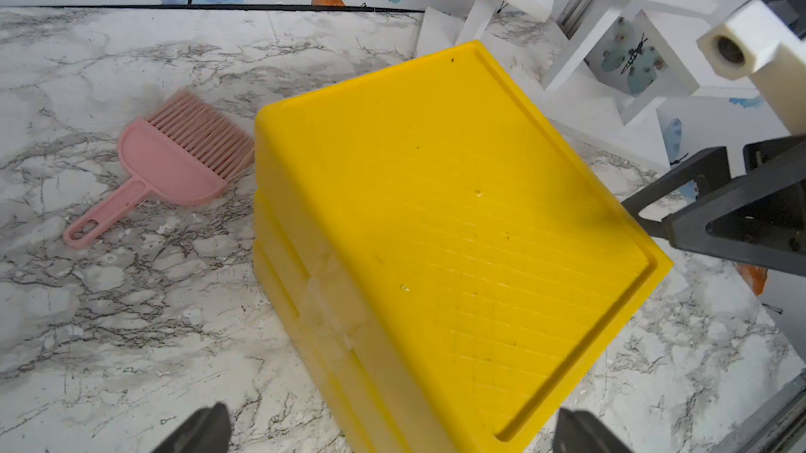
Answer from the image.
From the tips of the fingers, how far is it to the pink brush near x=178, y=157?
15.9 inches.
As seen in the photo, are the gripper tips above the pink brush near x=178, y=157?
No.
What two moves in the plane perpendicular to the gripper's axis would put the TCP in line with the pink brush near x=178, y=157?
Left by 8.7 inches, down by 2.6 inches.
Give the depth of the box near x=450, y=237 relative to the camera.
8.4 inches.
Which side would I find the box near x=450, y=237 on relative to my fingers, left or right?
Right.
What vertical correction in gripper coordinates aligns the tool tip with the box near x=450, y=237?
Down by 1.0 inches.
